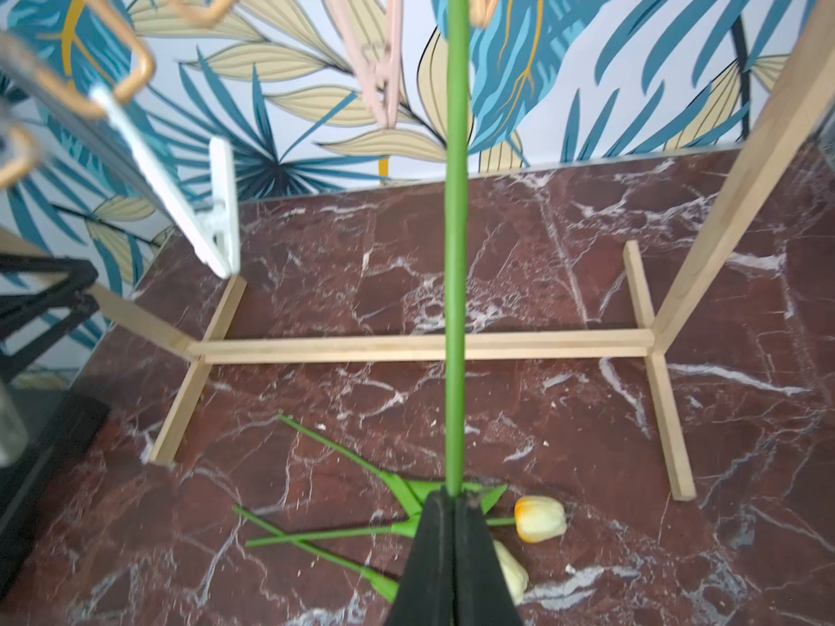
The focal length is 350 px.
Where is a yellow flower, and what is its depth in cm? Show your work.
Pixel: (538, 512)
Opposite edges: (515, 522), (564, 513)
Size in pixels = sqrt((564 - 515)^2 + (522 - 513)^2) = 50 px
Physical size ≈ 4.3 cm
Depth = focal length * physical size / size in pixels = 350 * 4.3 / 50 = 30.1 cm
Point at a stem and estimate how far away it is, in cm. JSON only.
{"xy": [350, 455], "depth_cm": 40.5}
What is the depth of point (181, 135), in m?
0.654
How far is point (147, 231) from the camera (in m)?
0.765
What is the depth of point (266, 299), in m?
0.571
